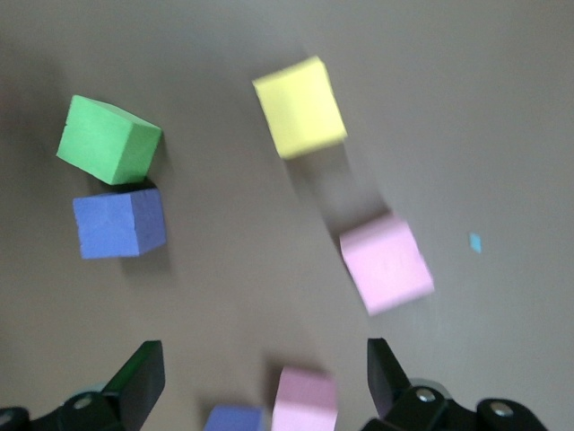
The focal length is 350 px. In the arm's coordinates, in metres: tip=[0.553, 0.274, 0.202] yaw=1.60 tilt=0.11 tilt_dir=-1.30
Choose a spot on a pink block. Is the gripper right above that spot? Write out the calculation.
Pink block: pixel (305, 400)
Spot straight below the gripper: (297, 246)
Gap right in the picture ~ 0.010 m
Gap up in the picture ~ -0.146 m
Picture right, in the arm's axes = (cos(yaw), sin(yaw)) = (cos(1.60), sin(1.60)) = (-0.029, 1.000)
Picture up, in the arm's axes = (-sin(yaw), cos(yaw)) = (-1.000, -0.029)
Move = gap right * picture right + gap up * picture up = 0.010 * (-0.029, 1.000) + (-0.146) * (-1.000, -0.029) = (0.146, 0.014) m
Target = tip + move = (0.553, 0.274) + (0.146, 0.014) = (0.699, 0.288) m
Distance to move = sqrt(0.146**2 + 0.014**2) = 0.147 m
Lined up (within 0.02 m)? 0.147 >= 0.02, so no
